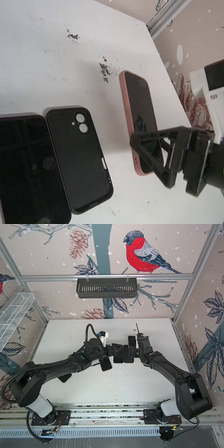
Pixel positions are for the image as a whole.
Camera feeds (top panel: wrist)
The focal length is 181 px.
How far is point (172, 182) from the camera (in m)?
0.204
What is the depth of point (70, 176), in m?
0.263
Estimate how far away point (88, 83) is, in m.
0.360
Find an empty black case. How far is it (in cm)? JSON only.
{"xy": [78, 158], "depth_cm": 28.2}
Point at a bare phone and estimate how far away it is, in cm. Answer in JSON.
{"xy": [28, 171], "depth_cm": 22.8}
